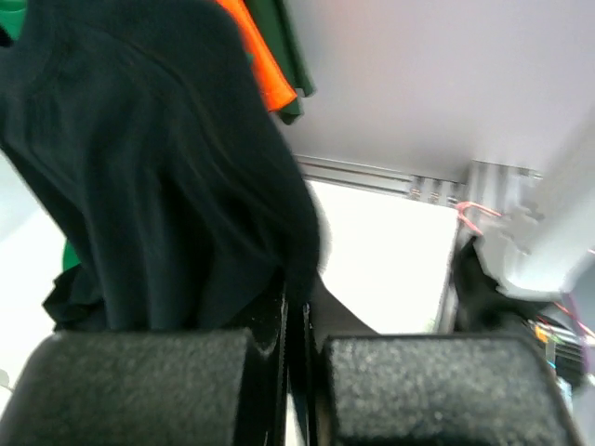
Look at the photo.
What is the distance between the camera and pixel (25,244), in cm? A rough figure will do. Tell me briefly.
Close to 64cm.
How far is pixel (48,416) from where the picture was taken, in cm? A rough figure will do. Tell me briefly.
It's about 3cm away.
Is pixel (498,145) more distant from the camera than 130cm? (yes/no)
no
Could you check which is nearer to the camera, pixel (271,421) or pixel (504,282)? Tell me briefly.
Pixel (271,421).
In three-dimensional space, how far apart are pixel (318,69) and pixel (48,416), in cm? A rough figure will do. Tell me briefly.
I get 62cm.
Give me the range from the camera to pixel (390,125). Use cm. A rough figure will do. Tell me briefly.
The depth is 62cm.
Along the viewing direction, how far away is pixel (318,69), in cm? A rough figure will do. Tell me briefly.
It's about 59cm away.
